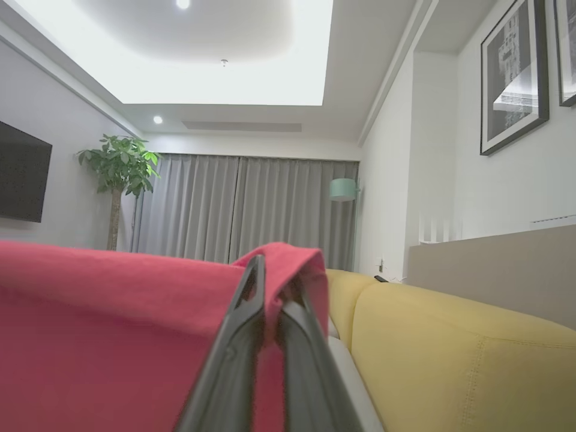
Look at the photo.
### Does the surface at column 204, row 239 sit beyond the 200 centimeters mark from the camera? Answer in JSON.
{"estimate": true}

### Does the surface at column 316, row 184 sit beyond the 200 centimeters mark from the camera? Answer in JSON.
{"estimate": true}

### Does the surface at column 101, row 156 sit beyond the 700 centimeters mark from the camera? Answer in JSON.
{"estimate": false}

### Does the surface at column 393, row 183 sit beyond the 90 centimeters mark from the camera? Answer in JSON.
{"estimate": true}

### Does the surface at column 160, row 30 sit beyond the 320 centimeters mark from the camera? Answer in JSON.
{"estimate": false}

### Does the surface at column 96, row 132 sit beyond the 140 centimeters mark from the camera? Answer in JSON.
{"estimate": true}

